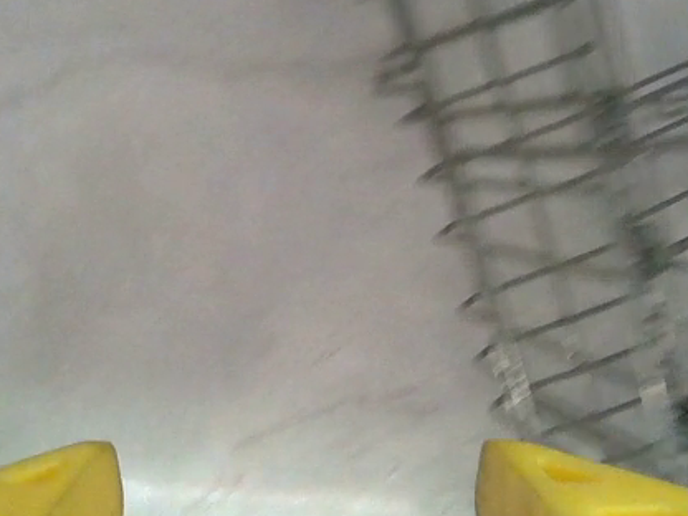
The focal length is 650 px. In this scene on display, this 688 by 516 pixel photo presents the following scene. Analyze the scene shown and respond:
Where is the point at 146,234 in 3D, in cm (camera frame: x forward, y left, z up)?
(30.2, 9.4, 1.1)

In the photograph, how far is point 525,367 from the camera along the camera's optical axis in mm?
390

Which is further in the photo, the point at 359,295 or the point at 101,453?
the point at 359,295

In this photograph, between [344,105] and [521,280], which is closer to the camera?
[344,105]

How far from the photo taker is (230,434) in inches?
13.07

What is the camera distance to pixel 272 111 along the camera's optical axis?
31.5 centimetres

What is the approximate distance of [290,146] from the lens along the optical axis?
0.320m

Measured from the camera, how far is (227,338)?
32.4 centimetres

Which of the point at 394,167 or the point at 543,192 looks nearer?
the point at 394,167

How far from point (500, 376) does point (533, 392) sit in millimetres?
26

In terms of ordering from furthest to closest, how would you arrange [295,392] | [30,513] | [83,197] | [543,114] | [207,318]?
[543,114], [295,392], [207,318], [83,197], [30,513]

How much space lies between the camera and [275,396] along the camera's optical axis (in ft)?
1.107

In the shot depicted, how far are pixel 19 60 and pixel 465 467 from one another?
31.7 cm

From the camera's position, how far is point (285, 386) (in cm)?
33.8

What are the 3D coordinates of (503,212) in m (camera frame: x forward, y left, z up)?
(0.371, -0.089, 0.026)

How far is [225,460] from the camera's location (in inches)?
13.13

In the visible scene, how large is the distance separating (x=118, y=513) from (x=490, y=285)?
30.5 centimetres

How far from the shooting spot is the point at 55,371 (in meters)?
0.297

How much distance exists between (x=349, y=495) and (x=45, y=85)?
0.261 m

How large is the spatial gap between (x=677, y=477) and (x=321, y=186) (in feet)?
1.003

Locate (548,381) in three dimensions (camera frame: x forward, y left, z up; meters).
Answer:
(0.396, -0.120, -0.072)

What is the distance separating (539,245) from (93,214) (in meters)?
0.246

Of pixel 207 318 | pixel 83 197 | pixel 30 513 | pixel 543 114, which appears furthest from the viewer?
pixel 543 114
